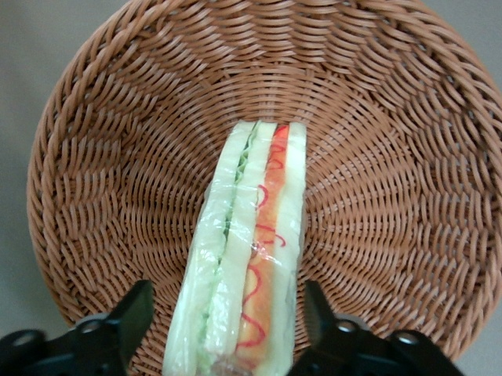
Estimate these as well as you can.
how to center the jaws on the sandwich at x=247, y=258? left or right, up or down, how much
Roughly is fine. 1 cm to the right and 3 cm up should do it.
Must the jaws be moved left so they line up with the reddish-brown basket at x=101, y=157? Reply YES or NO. YES.
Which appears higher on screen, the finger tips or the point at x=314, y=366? In the shot, the finger tips appear higher than the point at x=314, y=366.
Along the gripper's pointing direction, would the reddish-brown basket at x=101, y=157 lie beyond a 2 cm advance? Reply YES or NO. YES.
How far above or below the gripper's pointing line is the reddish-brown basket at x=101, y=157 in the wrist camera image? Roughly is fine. About 7 cm up.
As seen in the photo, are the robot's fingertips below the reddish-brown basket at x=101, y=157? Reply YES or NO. YES.
